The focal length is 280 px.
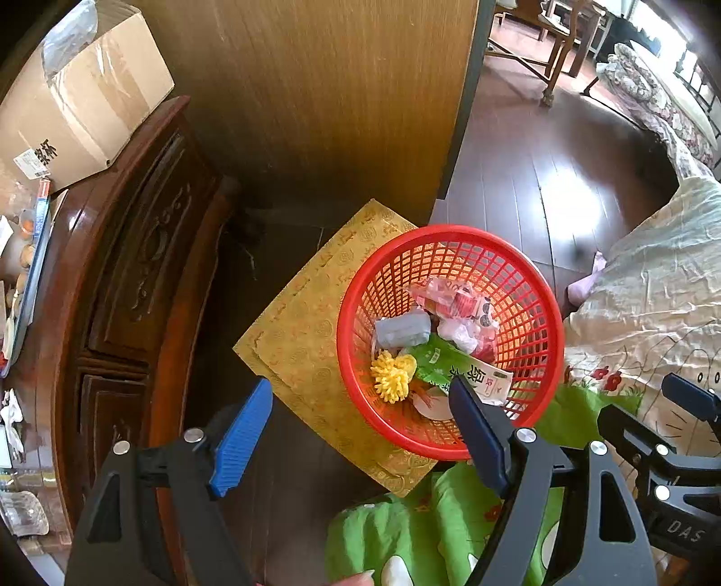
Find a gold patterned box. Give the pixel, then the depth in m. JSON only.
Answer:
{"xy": [301, 333], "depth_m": 0.420}

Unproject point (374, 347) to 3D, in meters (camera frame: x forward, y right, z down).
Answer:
(0.328, 0.016, 0.048)

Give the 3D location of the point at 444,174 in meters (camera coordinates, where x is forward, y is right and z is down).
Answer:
(0.467, 0.158, -0.249)

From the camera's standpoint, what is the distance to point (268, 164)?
50.2 centimetres

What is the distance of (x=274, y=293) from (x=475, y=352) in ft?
1.539

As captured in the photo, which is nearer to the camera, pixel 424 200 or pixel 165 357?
pixel 165 357

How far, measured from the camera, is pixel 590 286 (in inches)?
20.24

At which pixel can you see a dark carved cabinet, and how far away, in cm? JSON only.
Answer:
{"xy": [135, 271], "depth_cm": 27.7}

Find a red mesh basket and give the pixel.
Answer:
(451, 231)

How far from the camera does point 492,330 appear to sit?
30.6 cm

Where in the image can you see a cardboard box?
[76, 103]

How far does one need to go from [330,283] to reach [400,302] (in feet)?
0.434

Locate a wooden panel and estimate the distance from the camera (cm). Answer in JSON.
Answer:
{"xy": [316, 90], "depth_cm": 32.3}

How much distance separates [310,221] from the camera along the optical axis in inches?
26.54

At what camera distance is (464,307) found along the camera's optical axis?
12.05 inches

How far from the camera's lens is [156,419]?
32.0cm

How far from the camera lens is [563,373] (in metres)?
0.323

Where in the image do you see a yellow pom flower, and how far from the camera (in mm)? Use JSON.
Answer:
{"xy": [391, 376], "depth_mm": 278}

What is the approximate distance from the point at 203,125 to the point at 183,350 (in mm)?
423

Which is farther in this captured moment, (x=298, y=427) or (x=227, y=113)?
(x=298, y=427)

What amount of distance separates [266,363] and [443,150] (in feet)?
1.495

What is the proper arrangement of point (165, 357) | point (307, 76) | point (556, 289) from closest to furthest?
point (307, 76) → point (165, 357) → point (556, 289)

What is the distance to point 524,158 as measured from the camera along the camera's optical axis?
704mm
